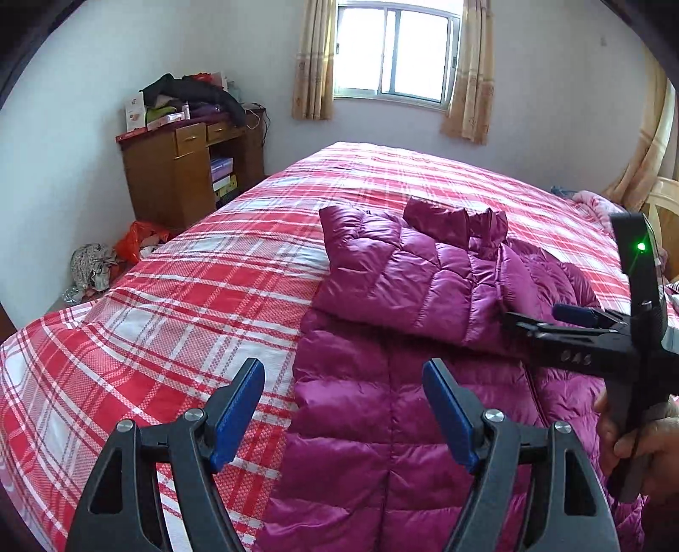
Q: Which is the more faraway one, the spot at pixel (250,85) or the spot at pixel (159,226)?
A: The spot at pixel (250,85)
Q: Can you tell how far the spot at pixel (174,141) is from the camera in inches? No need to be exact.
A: 41in
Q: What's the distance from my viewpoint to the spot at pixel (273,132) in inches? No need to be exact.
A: 77in
